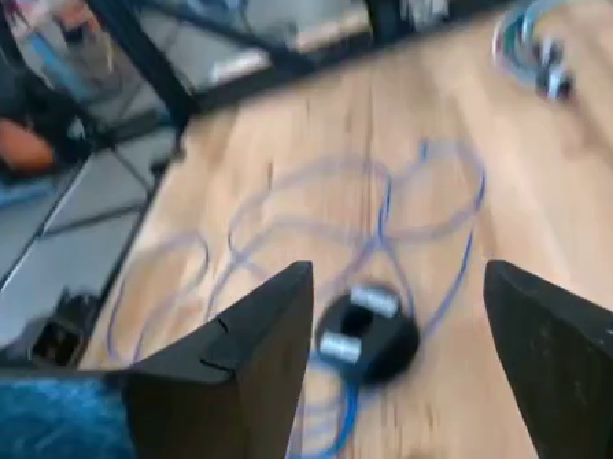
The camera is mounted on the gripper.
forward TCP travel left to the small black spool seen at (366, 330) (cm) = 15.9
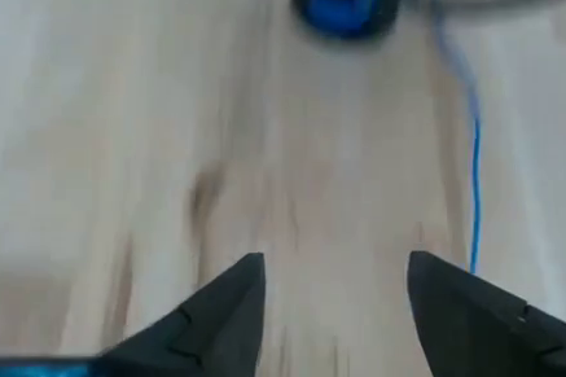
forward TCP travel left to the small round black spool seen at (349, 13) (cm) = 15.9
